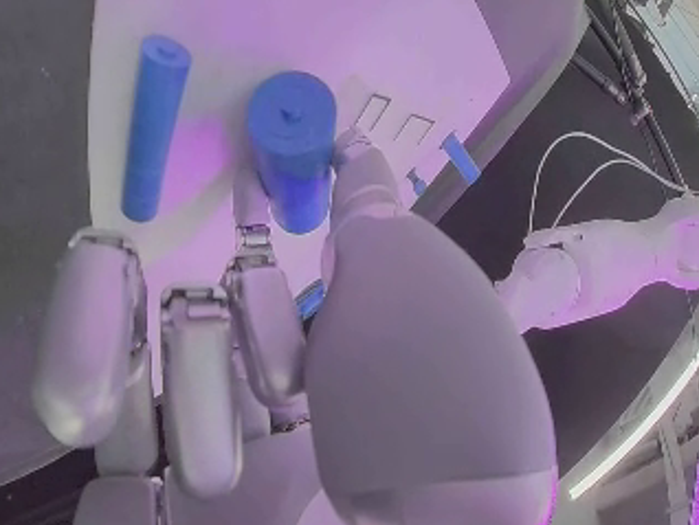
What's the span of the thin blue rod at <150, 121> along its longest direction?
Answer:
4.8 centimetres.
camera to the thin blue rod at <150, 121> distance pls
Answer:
7.1 centimetres.
